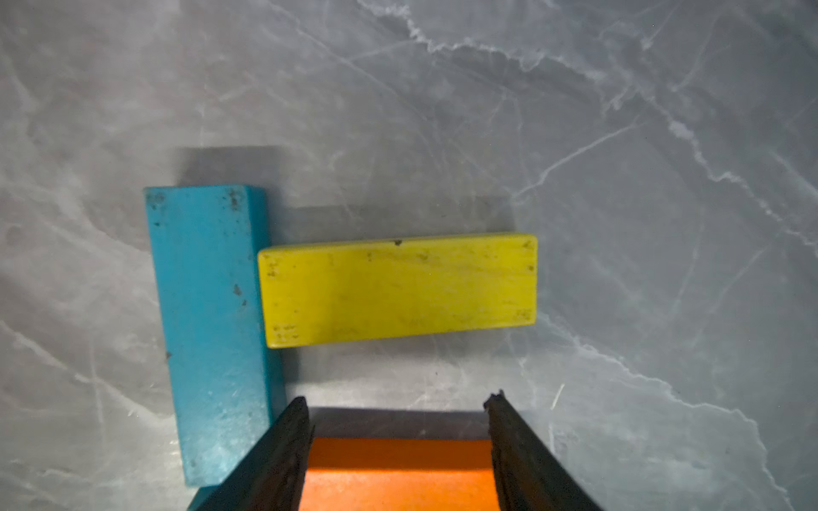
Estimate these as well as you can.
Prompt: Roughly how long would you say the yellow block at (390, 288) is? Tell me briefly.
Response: Looks like 0.090 metres.

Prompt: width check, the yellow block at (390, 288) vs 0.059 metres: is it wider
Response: No.

